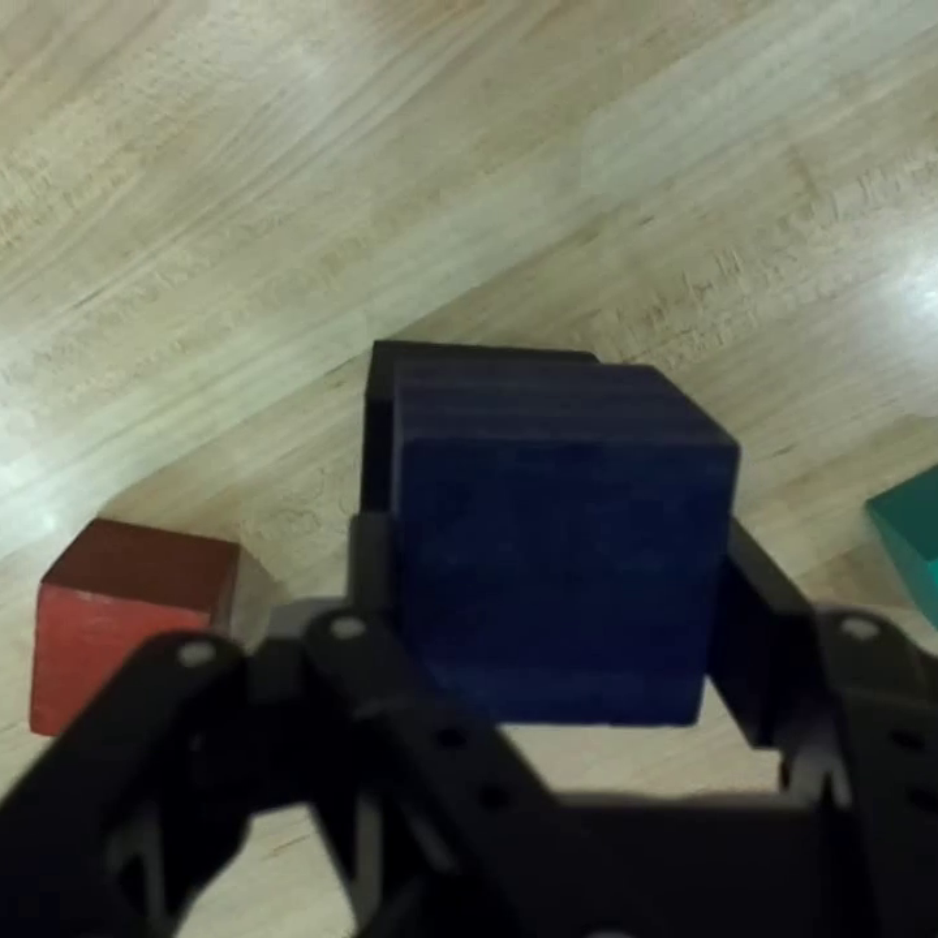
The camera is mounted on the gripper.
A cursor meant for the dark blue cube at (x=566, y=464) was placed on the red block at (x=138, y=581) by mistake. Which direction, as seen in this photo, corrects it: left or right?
right
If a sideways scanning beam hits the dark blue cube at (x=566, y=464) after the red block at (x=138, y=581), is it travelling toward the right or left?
right
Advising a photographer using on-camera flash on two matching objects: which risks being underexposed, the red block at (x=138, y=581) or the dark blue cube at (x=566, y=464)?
the red block
